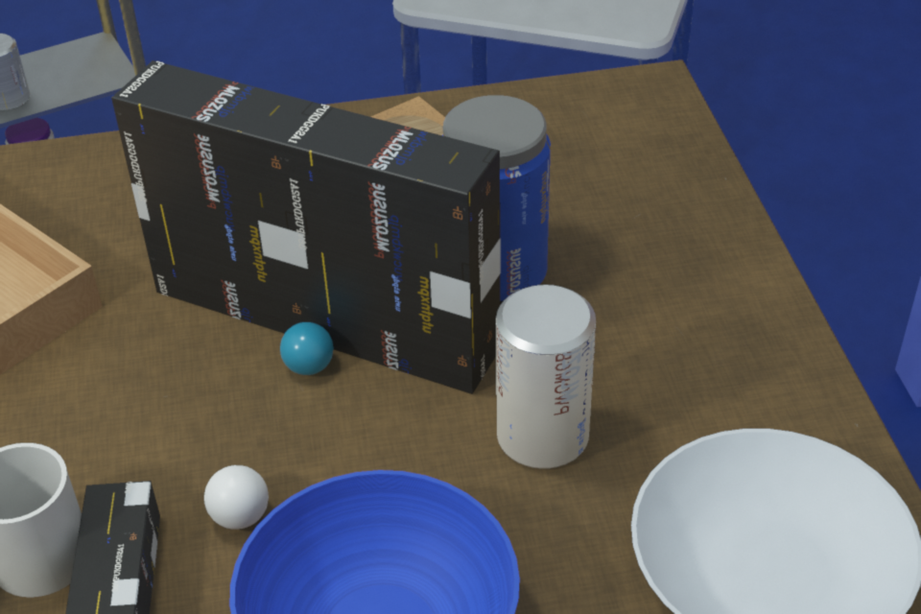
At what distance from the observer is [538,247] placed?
1.08 meters

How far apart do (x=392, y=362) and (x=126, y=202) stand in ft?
1.04

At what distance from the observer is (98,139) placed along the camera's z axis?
1282mm

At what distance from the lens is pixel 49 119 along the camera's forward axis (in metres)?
2.75

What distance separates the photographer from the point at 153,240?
1.08 meters

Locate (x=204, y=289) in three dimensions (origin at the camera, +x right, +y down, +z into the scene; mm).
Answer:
(-201, -14, 1095)

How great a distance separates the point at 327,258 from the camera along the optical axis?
100.7cm

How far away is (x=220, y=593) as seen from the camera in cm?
91.2

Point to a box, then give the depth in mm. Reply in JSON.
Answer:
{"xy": [318, 220], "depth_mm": 985}

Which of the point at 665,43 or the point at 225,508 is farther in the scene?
the point at 665,43

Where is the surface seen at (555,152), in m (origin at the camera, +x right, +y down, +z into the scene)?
(0.086, -0.139, 1.252)

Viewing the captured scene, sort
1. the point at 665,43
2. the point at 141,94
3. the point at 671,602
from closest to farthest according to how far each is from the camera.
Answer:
1. the point at 671,602
2. the point at 141,94
3. the point at 665,43

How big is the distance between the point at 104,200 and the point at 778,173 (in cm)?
163.8

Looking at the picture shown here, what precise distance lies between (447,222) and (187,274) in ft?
0.87

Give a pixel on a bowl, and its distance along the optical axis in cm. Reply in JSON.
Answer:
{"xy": [774, 530], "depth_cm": 93.4}

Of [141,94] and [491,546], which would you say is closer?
[491,546]

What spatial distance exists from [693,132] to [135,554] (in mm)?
648

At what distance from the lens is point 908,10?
2.98 meters

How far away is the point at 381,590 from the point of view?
2.973 ft
